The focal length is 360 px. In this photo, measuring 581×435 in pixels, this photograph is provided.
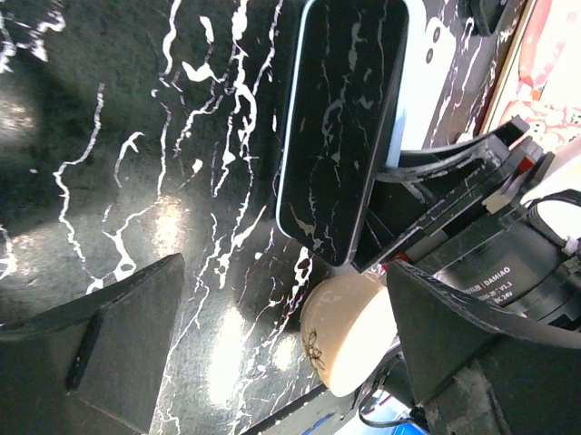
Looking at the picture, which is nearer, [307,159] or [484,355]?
[484,355]

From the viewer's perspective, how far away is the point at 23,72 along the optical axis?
0.13 meters

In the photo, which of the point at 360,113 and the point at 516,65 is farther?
the point at 516,65

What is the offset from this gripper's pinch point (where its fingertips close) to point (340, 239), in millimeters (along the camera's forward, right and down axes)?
(63, 31, -8)

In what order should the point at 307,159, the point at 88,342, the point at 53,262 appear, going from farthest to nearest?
the point at 307,159
the point at 53,262
the point at 88,342

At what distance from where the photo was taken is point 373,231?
0.672 ft

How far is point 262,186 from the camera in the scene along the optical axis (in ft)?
0.78

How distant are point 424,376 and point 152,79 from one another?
16.3 cm

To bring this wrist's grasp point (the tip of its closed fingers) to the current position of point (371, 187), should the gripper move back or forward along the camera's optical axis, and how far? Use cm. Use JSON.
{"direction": "forward", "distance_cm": 4.2}

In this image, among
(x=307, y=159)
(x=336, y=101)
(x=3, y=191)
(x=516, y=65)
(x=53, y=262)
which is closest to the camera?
(x=3, y=191)

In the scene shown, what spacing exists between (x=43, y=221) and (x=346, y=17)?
16.6 centimetres

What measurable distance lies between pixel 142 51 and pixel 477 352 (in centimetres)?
16.6

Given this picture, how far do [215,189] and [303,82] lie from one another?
0.265 feet

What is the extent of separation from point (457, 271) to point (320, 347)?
14.7cm

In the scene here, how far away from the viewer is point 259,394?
1.108 feet

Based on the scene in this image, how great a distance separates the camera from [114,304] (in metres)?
0.09

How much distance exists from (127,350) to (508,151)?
0.17m

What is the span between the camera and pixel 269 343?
317mm

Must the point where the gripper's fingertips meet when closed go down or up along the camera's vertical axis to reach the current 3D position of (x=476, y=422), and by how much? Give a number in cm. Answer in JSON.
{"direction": "down", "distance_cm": 2.8}

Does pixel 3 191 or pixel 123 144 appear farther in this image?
pixel 123 144

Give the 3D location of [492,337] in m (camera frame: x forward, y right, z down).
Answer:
(0.074, 0.043, 0.025)

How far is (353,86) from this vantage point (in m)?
0.18

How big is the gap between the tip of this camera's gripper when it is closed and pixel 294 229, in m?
0.09

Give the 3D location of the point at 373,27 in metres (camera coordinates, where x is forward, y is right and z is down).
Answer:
(0.160, 0.037, -0.088)

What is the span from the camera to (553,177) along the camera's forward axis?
0.540ft

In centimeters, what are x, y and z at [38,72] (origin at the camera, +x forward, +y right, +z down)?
(13.0, -9.4, -5.5)

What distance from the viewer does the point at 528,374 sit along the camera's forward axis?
0.06 meters
